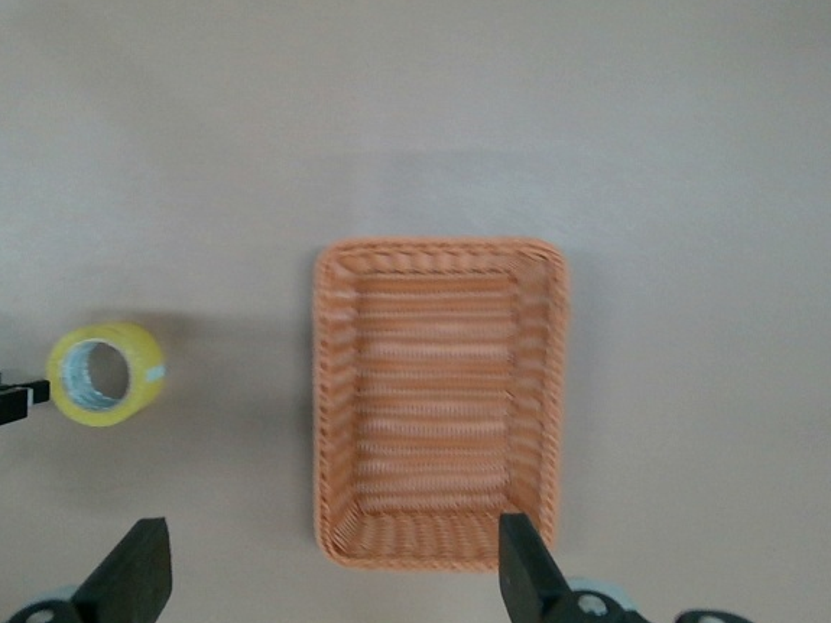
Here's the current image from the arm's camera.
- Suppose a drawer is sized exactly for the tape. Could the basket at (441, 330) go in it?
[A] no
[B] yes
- A
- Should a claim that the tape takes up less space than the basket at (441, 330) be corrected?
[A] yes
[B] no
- B
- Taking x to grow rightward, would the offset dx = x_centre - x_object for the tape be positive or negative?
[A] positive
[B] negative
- A
